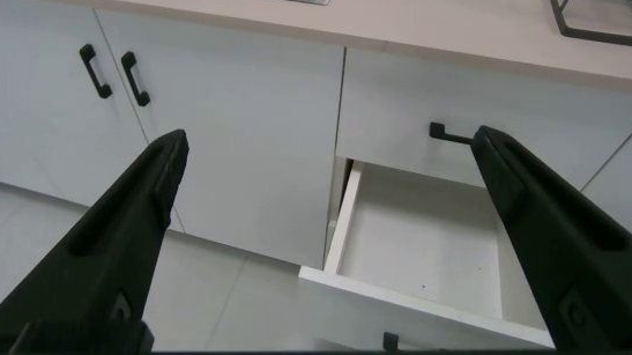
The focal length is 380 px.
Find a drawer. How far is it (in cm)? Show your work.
Location: (570, 120)
Opposite edges: (341, 104), (614, 149)
Apparent size = √((614 - 341)² + (149 - 104)²) = 277 px
Real size ≈ 37.2 cm
Distance = focal length × real size / apparent size = 380 × 37.2 / 277 = 51.0 cm
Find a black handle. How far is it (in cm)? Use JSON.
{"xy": [88, 53], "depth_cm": 61.4}
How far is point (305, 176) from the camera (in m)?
0.699
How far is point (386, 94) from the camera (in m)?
0.534
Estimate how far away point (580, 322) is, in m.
0.081
